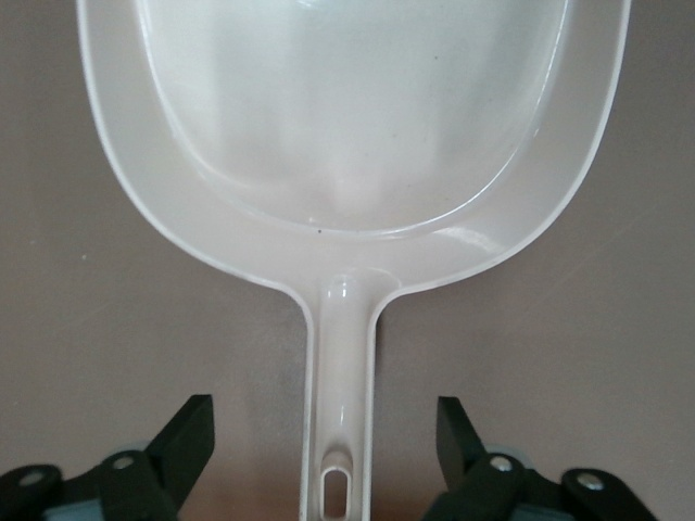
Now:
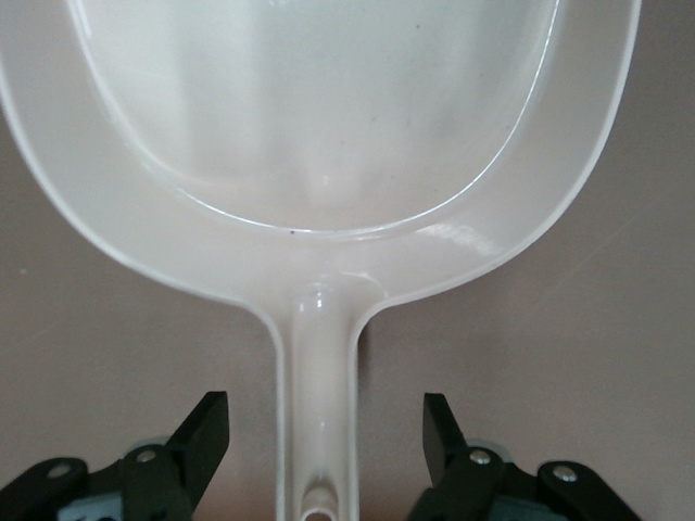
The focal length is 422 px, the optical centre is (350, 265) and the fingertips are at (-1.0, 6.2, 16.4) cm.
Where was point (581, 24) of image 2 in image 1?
[577, 61]
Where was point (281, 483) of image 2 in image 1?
[307, 441]
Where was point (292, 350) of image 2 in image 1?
[320, 329]
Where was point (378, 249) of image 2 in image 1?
[394, 247]
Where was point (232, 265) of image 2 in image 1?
[271, 256]
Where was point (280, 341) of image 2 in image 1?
[311, 320]
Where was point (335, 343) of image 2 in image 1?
[356, 325]
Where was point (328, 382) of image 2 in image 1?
[348, 358]
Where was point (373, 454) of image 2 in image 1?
[381, 435]
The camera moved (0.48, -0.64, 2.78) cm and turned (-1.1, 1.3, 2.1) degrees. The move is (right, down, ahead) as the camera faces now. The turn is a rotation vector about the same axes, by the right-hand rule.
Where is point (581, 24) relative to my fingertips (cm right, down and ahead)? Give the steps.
Same point in image 1: (577, 61)
Lens distortion: small
Without the rotation = (577, 61) rotated by (1.1, -1.3, -2.1) degrees = (559, 45)
Disparity in x = 559 - 581 = -22 px
Pixels from centre = 559 - 350 = 209 px
Depth = (focal length * move right - pixels from centre * move ahead) / disparity = (422 * 0.48 - 209 * 2.78) / (-22) = (202.56 - 581.02) / (-22) = -378.46 / (-22) = 17.2 cm
Right of the camera = (x - centre x) * depth / focal length = (581 - 350) * 17.2 / 422 = 9.4 cm
Down from the camera = (y - centre y) * depth / focal length = (24 - 265) * 17.2 / 422 = -9.8 cm
From the fingertips = (right, down, depth) - fingertips = (9.4, -9.8, 17.2) - (-1.0, 6.2, 16.4) = (10.4, -16.0, 0.8) cm
Between the fingers? no
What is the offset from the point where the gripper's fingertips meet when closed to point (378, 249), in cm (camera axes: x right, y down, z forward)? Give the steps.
Same point in image 1: (394, 247)
Lens distortion: small, but there's too little parallax to triangulate reliably
Estimated depth: about 19.6 cm
Right of the camera = (x - centre x) * depth / focal length = (378 - 350) * 19.6 / 422 = 1.3 cm
Down from the camera = (y - centre y) * depth / focal length = (249 - 265) * 19.6 / 422 = -0.7 cm
From the fingertips = (right, down, depth) - fingertips = (1.3, -0.7, 19.6) - (-1.0, 6.2, 16.4) = (2.3, -6.9, 3.2) cm
Between the fingers? no
